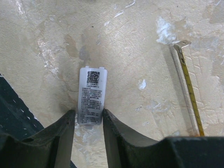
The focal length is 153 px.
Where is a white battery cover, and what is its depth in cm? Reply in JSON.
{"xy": [92, 91], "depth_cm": 13.8}
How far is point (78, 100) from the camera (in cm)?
14.1
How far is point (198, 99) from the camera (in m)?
0.149
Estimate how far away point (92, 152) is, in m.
0.176
